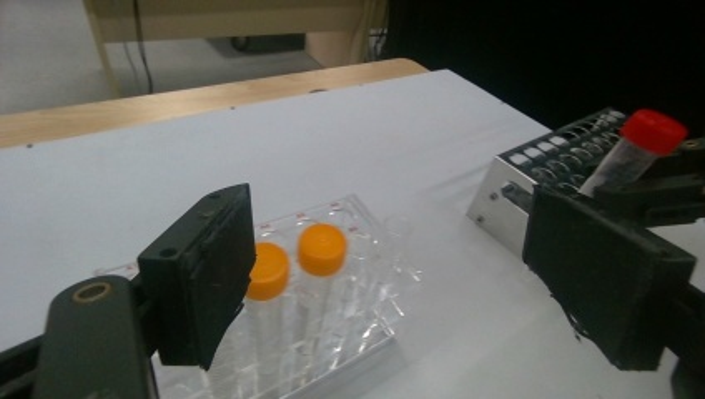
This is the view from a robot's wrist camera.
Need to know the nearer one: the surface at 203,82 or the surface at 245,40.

The surface at 203,82.

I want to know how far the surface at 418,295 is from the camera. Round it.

Around 0.3 metres.

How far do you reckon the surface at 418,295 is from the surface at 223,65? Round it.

Around 2.1 metres.

